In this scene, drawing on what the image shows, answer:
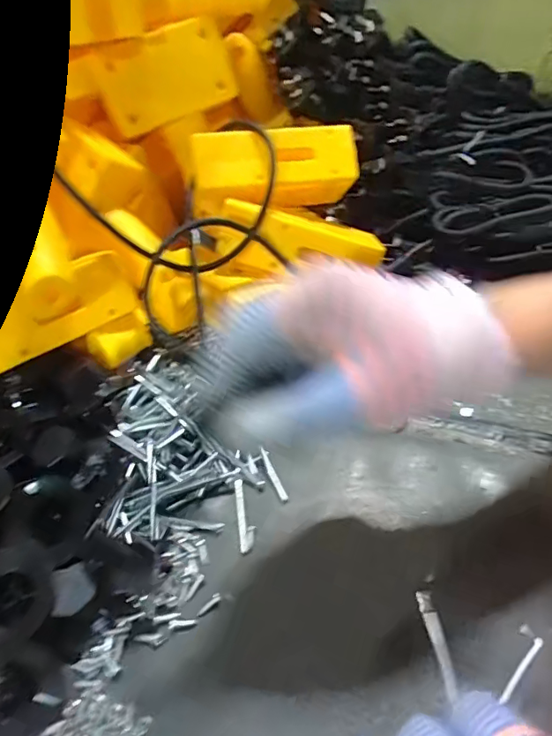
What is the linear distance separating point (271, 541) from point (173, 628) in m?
0.070

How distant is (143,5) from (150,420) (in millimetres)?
308

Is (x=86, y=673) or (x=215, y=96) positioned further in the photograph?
(x=215, y=96)

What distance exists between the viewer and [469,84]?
453 millimetres

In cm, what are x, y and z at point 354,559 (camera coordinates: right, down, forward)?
(4.4, 10.9, 28.7)

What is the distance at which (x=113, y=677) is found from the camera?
256 millimetres

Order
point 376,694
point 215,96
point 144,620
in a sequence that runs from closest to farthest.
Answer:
point 376,694, point 144,620, point 215,96

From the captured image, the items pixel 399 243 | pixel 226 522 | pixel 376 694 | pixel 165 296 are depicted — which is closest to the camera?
pixel 376 694

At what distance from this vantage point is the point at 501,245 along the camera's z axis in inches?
16.92

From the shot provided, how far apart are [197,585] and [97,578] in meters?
0.056

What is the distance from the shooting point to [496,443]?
1.084 ft

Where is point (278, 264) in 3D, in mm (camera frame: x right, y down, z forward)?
(2, -80, 387)

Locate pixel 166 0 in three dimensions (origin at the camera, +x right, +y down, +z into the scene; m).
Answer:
(-0.083, -0.276, 0.379)

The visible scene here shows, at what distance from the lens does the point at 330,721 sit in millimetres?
235

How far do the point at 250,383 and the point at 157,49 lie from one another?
0.310 meters

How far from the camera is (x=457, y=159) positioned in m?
0.438

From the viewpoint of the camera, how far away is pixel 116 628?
0.269 meters

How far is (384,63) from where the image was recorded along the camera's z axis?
0.432 m

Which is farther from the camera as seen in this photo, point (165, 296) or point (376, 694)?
point (165, 296)

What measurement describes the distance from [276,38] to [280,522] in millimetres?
408

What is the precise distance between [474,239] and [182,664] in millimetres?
376

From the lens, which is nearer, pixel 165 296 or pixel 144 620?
pixel 144 620

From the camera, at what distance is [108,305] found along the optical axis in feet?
1.106
